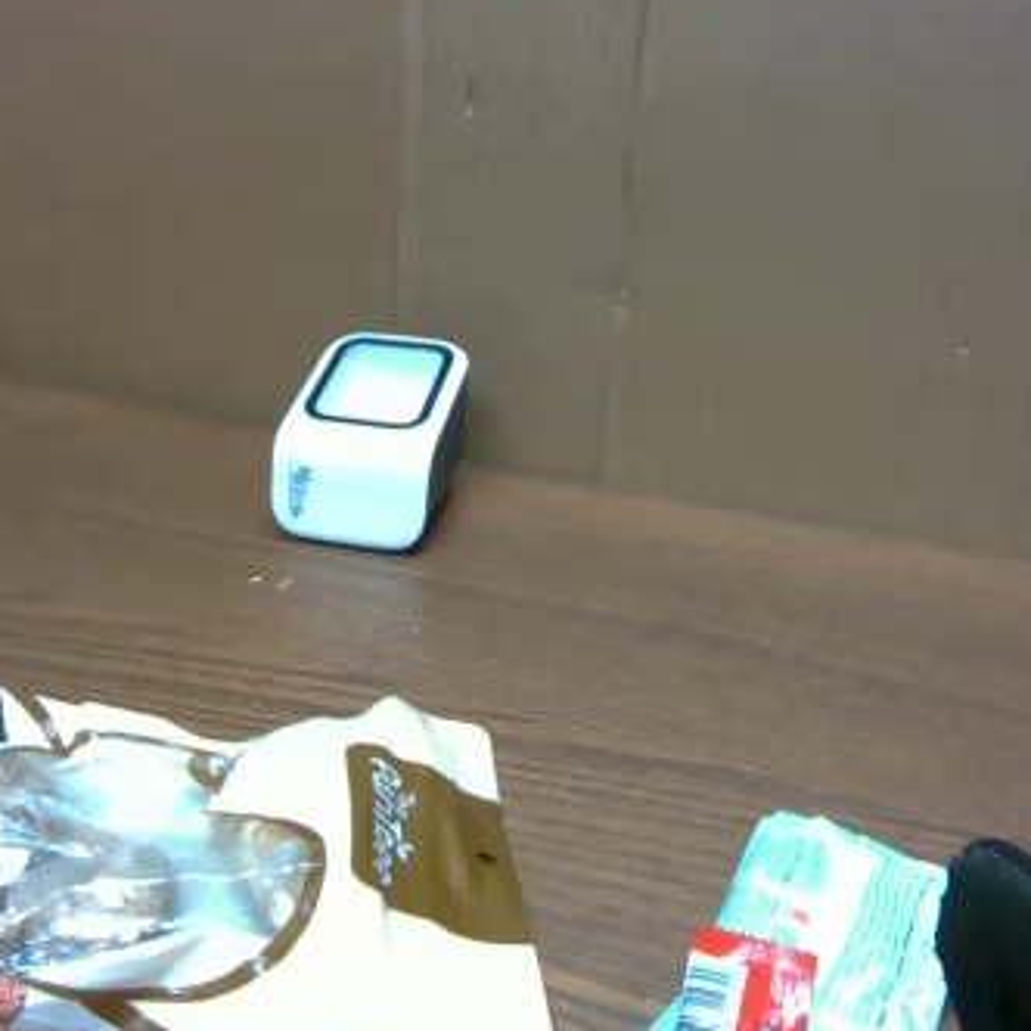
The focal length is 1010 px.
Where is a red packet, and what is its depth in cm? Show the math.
Location: (753, 976)
Endpoints: (682, 1001), (802, 1030)
Span in pixels = sqrt((802 - 682)^2 + (1030 - 1001)^2) = 123 px
True span ≈ 3.2 cm
Depth = focal length * true span / span in pixels = 1010 * 3.2 / 123 = 26.3 cm
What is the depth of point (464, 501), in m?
0.62
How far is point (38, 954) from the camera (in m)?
0.28
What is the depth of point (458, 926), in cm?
30.8
